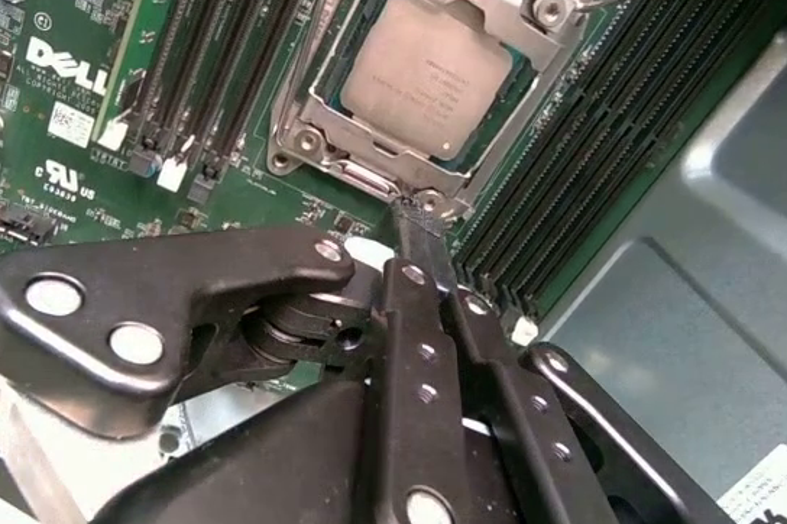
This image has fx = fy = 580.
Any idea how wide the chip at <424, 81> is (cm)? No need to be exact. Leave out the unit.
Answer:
4
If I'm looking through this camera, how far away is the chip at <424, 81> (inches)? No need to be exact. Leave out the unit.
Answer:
7
